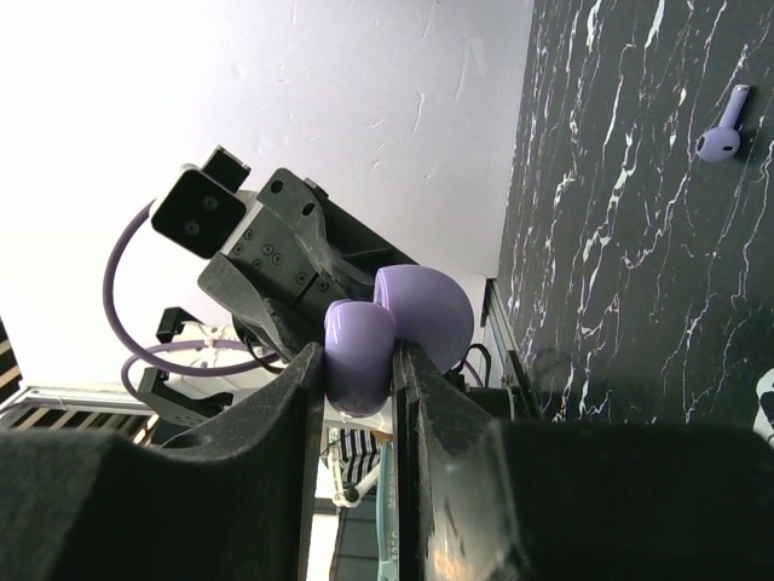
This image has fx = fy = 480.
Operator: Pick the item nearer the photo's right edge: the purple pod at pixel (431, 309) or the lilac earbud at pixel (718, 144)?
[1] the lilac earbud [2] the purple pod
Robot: [1] the lilac earbud
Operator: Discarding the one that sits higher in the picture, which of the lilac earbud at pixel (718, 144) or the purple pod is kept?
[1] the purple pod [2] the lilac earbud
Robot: [1] the purple pod
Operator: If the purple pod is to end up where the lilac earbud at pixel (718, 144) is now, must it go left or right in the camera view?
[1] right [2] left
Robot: [1] right
